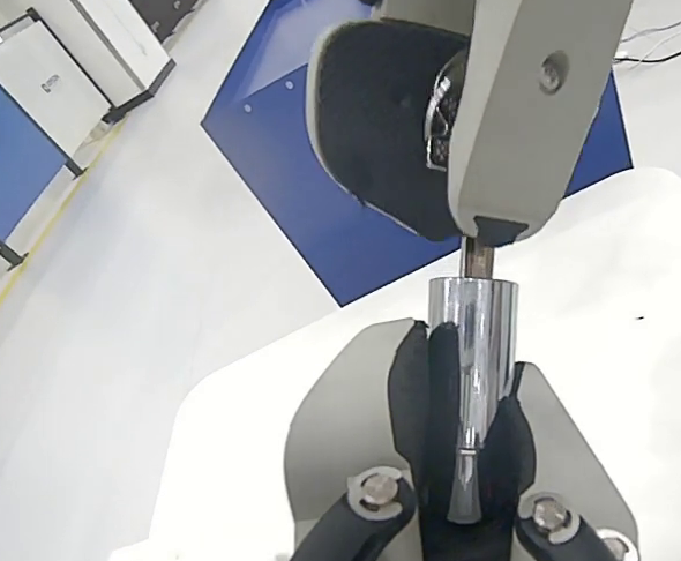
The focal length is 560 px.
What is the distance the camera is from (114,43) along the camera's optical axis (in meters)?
5.95

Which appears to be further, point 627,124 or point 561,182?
point 627,124

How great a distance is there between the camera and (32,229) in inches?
190.54

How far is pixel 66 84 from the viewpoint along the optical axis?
233.58 inches

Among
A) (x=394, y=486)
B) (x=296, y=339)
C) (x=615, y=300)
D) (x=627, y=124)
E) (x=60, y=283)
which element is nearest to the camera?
(x=394, y=486)

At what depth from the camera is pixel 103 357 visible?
248.7 centimetres

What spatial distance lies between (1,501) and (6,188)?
3220 mm

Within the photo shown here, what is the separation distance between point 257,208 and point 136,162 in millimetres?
2398

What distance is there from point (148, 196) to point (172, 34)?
4196 millimetres

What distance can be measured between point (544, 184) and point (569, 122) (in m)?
0.01

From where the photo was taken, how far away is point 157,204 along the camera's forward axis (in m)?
3.68

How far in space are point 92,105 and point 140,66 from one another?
23.30 inches

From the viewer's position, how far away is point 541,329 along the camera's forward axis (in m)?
0.45

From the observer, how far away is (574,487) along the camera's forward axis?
84 millimetres

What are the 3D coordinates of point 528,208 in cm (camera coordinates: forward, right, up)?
(10.2, 3.4, 1.4)

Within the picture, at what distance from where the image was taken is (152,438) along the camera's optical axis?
6.005 ft

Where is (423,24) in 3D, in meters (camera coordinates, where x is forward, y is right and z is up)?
(0.115, 0.016, 0.049)

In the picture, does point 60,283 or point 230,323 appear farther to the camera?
point 60,283

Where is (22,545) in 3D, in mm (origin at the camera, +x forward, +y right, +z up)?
(1793, -985, -814)

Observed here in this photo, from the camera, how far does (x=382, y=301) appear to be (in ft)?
2.01

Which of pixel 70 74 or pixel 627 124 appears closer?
pixel 627 124

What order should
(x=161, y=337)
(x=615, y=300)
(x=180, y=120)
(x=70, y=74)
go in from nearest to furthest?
(x=615, y=300) < (x=161, y=337) < (x=180, y=120) < (x=70, y=74)

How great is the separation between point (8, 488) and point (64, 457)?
0.868 ft
